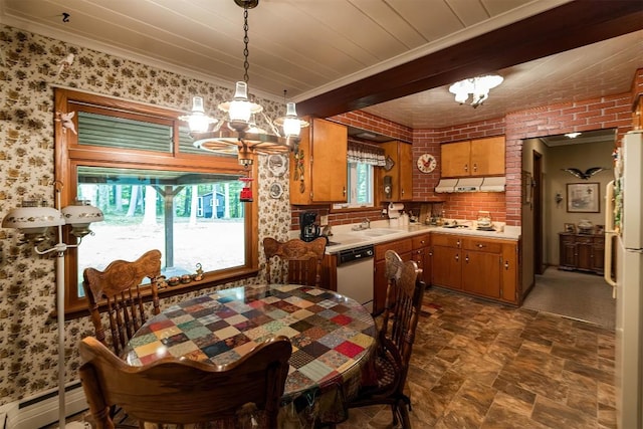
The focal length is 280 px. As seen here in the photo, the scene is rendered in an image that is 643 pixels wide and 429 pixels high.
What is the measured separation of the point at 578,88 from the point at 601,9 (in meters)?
1.93

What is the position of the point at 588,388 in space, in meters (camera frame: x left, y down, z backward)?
(-1.97, 1.28, -2.10)

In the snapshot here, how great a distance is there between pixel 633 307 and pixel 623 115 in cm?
273

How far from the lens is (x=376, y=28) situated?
175 cm

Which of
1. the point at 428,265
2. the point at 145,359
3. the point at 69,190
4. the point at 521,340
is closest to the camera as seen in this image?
the point at 145,359

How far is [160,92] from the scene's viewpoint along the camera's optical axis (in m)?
2.22

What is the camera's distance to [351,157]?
381 cm

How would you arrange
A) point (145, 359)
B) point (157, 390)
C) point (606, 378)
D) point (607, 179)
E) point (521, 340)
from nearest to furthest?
1. point (157, 390)
2. point (145, 359)
3. point (606, 378)
4. point (521, 340)
5. point (607, 179)

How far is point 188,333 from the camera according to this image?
1.37 meters

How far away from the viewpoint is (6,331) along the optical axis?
5.44ft

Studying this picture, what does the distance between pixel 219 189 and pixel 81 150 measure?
1.08 m

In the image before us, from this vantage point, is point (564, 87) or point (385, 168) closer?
point (564, 87)

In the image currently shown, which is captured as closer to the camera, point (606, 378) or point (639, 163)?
point (639, 163)

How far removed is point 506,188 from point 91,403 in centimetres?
439

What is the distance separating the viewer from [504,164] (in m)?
3.82

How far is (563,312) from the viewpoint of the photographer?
341 centimetres

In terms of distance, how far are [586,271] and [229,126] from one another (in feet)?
21.4

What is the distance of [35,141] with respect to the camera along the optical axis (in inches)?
68.3

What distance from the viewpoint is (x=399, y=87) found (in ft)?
7.08

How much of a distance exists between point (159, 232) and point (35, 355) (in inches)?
42.1

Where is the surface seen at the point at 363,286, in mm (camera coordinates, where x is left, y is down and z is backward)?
(-456, 792, -3107)

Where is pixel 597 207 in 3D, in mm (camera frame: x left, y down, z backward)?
(-4948, -126, -5094)

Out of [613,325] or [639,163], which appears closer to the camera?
[639,163]
